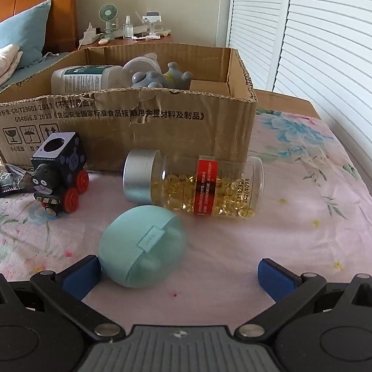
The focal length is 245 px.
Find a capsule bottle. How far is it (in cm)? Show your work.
Position in the image: (198, 186)
Edge pixels: (123, 179), (263, 188)
Span in the image = √((263 − 123)² + (188 − 179)²) = 140 px
Physical span ≈ 9.2 cm
Depth = focal length × physical span / span in the image = 245 × 9.2 / 140 = 16.1 cm
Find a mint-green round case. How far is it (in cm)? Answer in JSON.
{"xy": [142, 245], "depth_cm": 12.0}
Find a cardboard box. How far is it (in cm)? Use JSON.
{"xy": [123, 122], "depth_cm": 17.2}
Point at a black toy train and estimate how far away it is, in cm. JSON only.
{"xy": [59, 178], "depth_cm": 16.1}
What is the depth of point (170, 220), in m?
0.130
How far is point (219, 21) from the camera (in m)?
1.122
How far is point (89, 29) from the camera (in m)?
0.967
